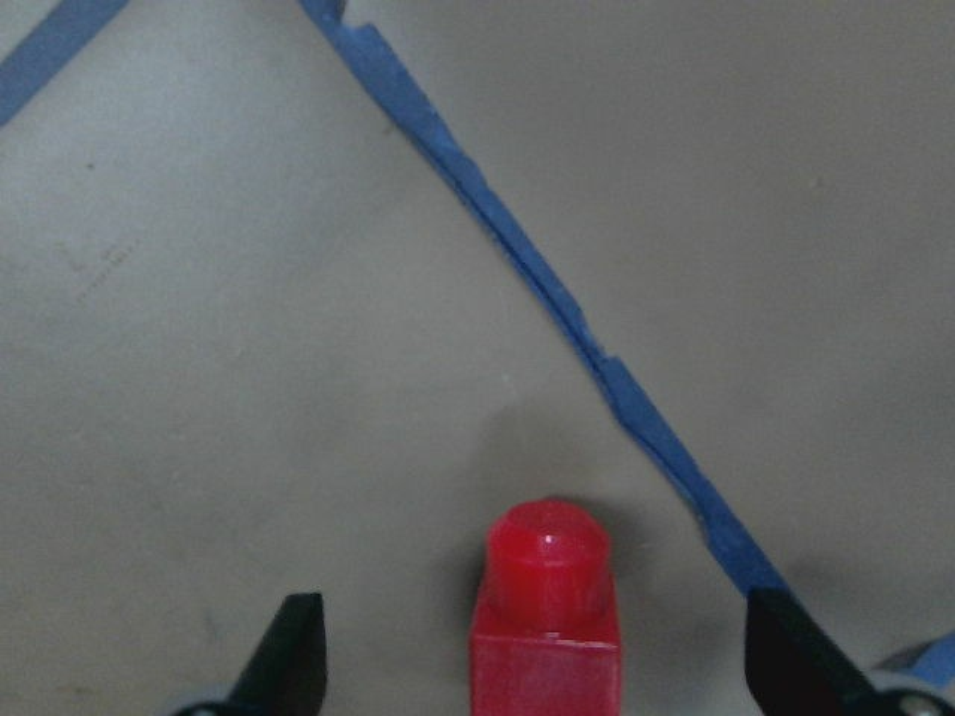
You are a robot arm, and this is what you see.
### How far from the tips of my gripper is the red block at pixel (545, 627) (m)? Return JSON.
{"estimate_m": 0.015}

